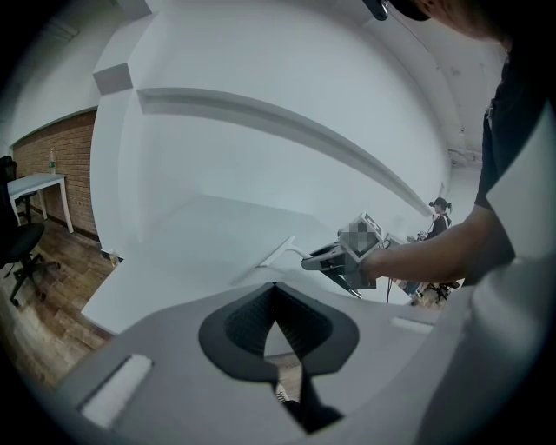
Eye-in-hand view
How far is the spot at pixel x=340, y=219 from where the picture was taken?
It's about 139.9 cm away.

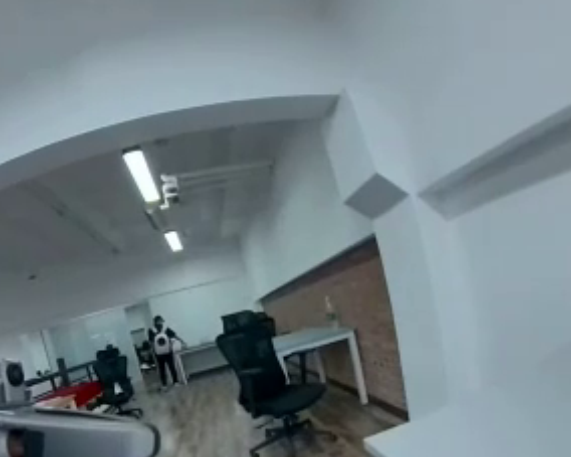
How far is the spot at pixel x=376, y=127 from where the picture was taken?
It's about 166.5 cm away.

